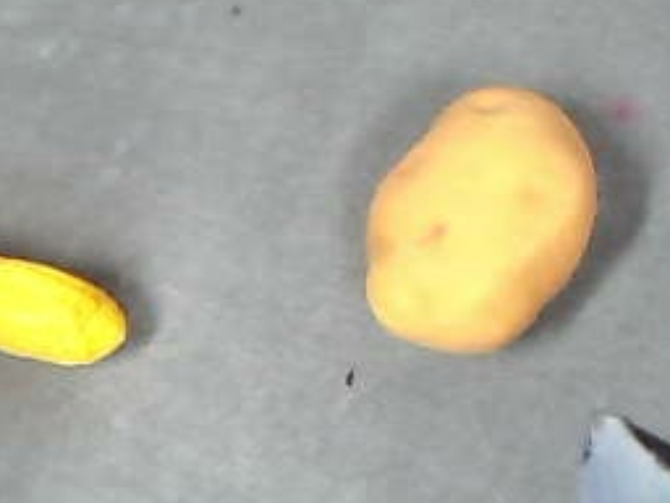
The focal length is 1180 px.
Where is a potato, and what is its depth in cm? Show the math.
Position in the image: (480, 221)
Edges: (390, 329), (569, 123)
Size in pixels = sqrt((569 - 390)^2 + (329 - 123)^2) = 273 px
True size ≈ 8.6 cm
Depth = focal length * true size / size in pixels = 1180 * 8.6 / 273 = 37.2 cm
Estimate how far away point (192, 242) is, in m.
0.46
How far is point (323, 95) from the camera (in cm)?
46.1
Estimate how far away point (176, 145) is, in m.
0.48
